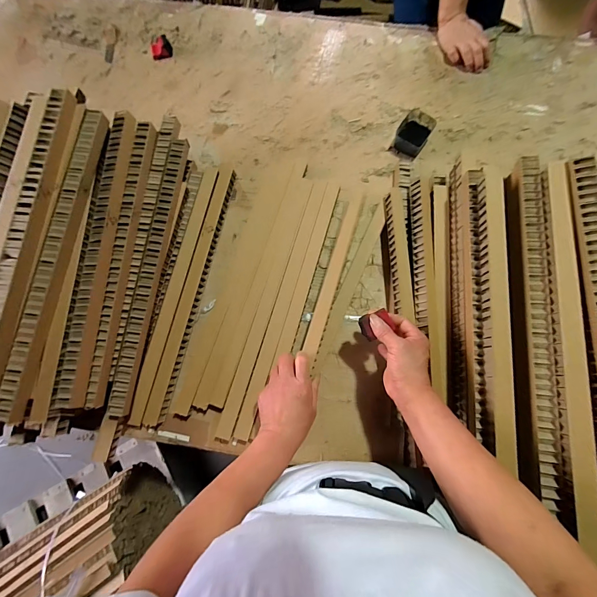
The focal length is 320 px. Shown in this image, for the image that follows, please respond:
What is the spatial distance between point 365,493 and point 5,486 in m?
1.519

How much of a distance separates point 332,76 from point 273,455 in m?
0.770

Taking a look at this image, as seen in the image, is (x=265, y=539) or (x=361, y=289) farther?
(x=361, y=289)

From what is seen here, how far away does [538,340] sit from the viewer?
16.82 inches

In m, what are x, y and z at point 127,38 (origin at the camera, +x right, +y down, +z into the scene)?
(-0.414, -0.629, 0.776)

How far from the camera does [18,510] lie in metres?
1.014

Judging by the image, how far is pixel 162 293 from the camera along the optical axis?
0.586 meters

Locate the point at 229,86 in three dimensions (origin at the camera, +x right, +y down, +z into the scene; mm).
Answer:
(-156, -482, 728)

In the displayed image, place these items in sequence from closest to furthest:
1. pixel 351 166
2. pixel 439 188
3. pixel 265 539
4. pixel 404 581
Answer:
pixel 404 581 → pixel 265 539 → pixel 439 188 → pixel 351 166

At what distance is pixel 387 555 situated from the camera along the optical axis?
21.1 cm

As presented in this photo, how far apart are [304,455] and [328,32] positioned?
91.8cm

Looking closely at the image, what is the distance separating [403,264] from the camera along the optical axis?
1.815 feet

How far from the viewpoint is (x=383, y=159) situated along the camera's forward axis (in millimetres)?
657

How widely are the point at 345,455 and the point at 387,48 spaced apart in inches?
34.11

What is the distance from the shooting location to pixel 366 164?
2.160ft

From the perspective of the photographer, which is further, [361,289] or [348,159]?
[348,159]

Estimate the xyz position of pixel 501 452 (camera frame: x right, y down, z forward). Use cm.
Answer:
(24.8, 18.8, 39.2)

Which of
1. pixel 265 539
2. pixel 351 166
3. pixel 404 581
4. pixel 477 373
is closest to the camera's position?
pixel 404 581

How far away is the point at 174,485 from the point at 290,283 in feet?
2.834

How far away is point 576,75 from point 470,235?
525 millimetres

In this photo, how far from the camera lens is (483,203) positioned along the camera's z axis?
1.571ft

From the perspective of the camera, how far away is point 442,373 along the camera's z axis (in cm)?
50.4

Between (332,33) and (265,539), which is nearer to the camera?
(265,539)
